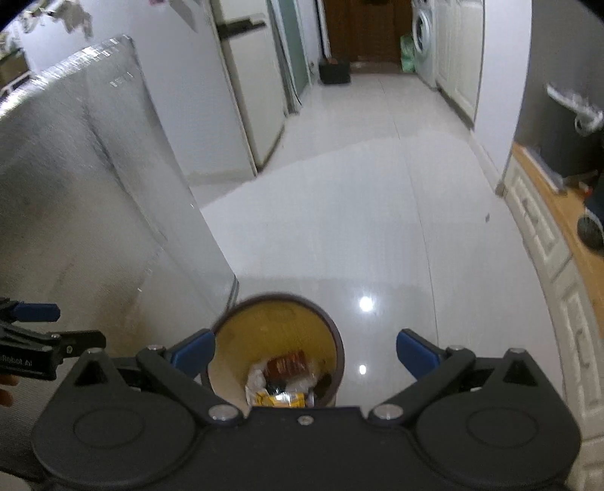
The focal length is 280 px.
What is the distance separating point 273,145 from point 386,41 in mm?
1973

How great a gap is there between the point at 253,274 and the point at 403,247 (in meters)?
0.488

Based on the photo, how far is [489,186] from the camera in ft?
3.273

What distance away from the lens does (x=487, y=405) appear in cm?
5.1

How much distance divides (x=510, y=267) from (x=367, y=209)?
54.9 centimetres

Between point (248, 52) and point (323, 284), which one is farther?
point (248, 52)

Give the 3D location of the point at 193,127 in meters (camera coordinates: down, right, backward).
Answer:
(-0.567, -0.490, -1.015)

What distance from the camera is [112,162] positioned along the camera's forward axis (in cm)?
34.3

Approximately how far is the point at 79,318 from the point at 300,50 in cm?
214.5

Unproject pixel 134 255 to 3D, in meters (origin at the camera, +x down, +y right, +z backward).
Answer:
(-0.012, -0.300, -0.415)

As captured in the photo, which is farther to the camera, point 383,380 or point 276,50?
point 276,50

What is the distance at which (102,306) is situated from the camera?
0.344 m

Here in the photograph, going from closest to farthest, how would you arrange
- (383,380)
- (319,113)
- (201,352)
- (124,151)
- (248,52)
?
(201,352) → (124,151) → (383,380) → (248,52) → (319,113)

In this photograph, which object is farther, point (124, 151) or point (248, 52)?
point (248, 52)

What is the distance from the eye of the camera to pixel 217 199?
115.8 cm

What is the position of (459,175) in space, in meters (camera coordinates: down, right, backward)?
(-0.383, 0.655, -1.064)

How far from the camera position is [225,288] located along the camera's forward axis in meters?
0.775

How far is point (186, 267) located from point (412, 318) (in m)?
0.583

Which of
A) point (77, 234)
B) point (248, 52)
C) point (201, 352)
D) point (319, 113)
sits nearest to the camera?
point (201, 352)

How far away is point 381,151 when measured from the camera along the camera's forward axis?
1231 mm

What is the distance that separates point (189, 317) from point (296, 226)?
51.7cm

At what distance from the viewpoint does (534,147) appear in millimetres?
715

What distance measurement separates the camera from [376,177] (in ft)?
3.622
